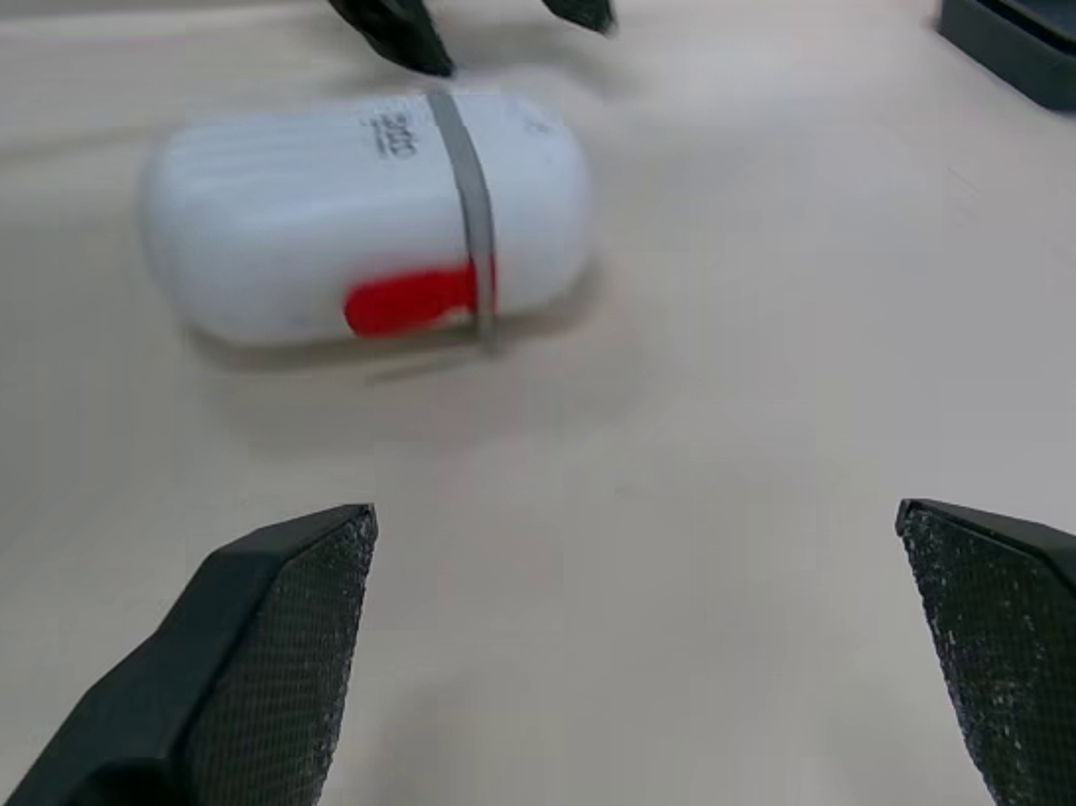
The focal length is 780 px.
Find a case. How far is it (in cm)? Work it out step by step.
Location: (369, 211)
Edge pixels: (141, 221), (592, 213)
Span in the image = √((592 - 141)² + (221 - 213)²) = 451 px
Physical span ≈ 10.5 cm
Depth = focal length · physical span / span in the image = 780 · 10.5 / 451 = 18.2 cm
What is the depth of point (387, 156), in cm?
17.9
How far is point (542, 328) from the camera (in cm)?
19.4
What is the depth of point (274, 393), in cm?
17.6
